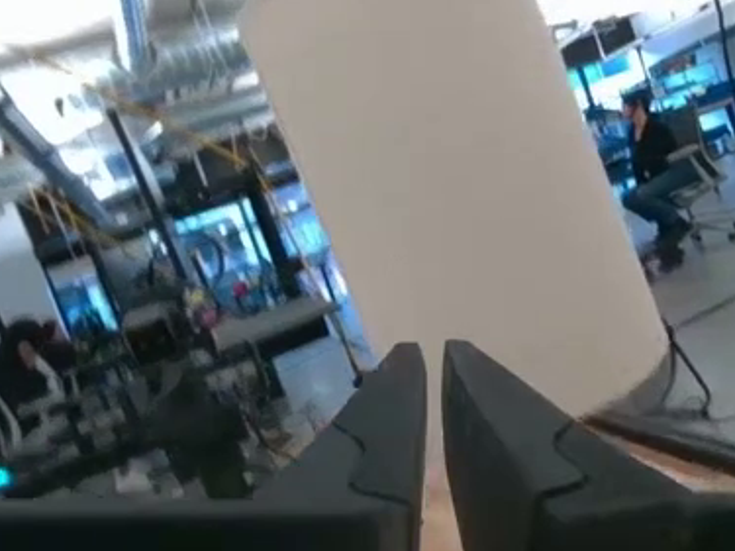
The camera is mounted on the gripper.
Point 516,191 is how far from the camera?
A: 147.2 cm
B: 49.6 cm
C: 85.4 cm
D: 28.8 cm

D

What's the distance to point 561,85 from the camera position?
A: 8.5 cm
B: 12.9 cm
C: 30.2 cm
D: 19.7 cm

C

Looking at this photo, what's the depth of point 44,546?
A: 6.9 cm
B: 13.4 cm
C: 3.6 cm

C

Which object has the greater depth, point 38,228 or point 581,367?
A: point 38,228
B: point 581,367

A

Compute the norm of the vector from point 38,228 to point 696,4.
A: 484.9 cm
B: 332.2 cm

A

